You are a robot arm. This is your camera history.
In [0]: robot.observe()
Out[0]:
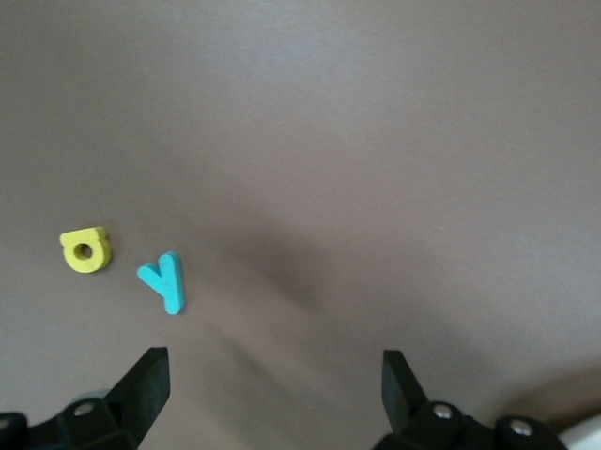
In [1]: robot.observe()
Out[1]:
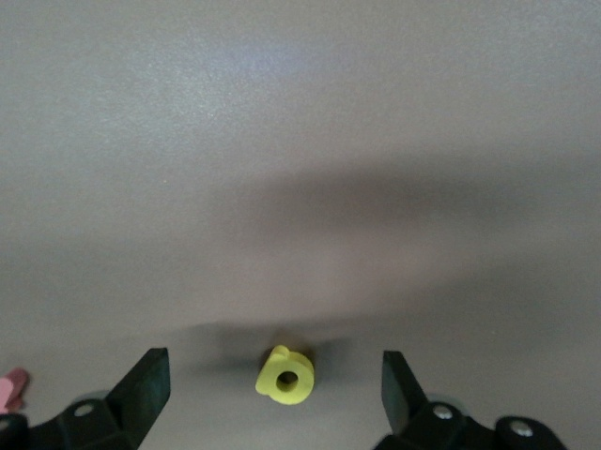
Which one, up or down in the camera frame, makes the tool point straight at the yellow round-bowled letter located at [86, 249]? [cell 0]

up

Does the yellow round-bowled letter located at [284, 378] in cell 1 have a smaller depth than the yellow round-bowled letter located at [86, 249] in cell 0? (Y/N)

Y

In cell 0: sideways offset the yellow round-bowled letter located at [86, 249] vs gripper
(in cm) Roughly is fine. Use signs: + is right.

-12

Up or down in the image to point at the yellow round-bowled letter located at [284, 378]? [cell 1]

down

